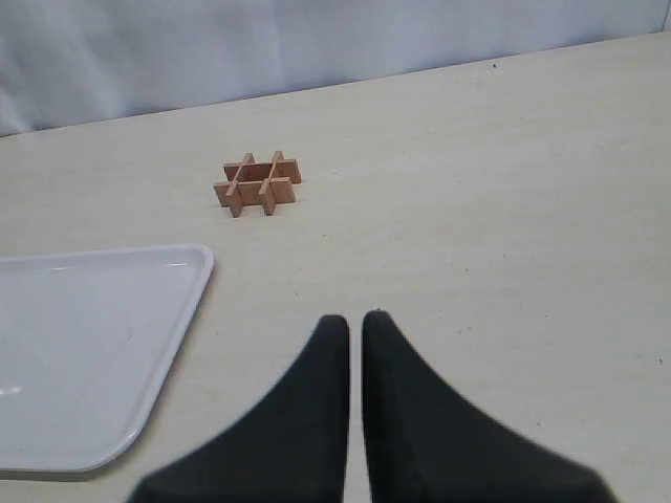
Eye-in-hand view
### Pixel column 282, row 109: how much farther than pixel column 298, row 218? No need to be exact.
193 mm.

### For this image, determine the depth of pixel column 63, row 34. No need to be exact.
661 mm.

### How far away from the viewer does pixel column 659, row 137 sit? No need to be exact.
456 mm.

